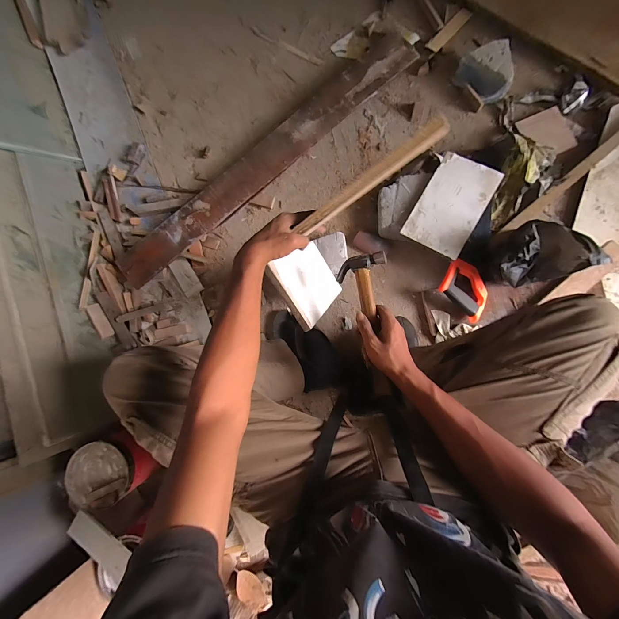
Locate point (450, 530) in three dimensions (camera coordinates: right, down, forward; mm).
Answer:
(152, 237, 297)

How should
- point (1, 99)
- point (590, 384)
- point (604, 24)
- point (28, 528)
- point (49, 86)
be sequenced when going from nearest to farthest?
point (590, 384) < point (28, 528) < point (604, 24) < point (1, 99) < point (49, 86)

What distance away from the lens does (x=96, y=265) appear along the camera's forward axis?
0.82 meters

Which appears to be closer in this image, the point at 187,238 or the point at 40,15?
the point at 187,238

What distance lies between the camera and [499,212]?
0.74 m

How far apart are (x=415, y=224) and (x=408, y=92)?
45.3 centimetres

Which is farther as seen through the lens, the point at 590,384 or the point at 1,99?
the point at 1,99

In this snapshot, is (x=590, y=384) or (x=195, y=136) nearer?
(x=590, y=384)

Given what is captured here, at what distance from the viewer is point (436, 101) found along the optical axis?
800mm

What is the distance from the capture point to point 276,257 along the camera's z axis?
444 mm

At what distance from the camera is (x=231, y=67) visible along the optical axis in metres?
0.91

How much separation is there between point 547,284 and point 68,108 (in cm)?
158.9

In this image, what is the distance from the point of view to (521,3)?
30.80 inches

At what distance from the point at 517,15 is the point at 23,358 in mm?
1612

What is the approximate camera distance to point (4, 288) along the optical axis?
69.3 centimetres

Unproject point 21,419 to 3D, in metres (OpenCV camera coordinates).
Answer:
(-0.652, 0.248, 0.624)

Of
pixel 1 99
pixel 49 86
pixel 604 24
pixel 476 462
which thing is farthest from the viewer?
pixel 49 86

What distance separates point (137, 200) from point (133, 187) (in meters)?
0.05

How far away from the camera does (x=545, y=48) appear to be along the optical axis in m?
0.77

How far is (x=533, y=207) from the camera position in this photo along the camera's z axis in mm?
710

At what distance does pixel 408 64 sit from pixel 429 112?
0.509ft

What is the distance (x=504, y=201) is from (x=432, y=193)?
21.2 centimetres

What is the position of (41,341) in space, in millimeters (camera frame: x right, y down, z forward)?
(-673, 79, 693)
